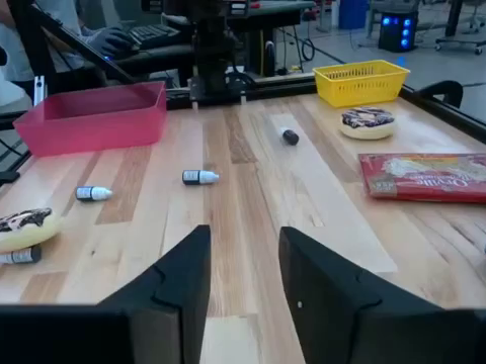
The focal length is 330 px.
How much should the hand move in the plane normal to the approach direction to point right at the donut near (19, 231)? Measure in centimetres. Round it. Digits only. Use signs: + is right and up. [-21, -10]
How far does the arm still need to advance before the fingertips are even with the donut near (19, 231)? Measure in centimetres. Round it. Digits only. 19
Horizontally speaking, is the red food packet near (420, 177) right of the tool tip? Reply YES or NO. YES.
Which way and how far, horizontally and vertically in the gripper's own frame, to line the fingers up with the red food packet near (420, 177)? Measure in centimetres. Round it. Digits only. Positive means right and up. [23, -7]
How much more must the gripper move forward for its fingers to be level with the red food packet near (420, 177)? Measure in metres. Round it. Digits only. 0.27
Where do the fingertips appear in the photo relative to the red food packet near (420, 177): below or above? Below.
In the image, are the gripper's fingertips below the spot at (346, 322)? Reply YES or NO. NO.
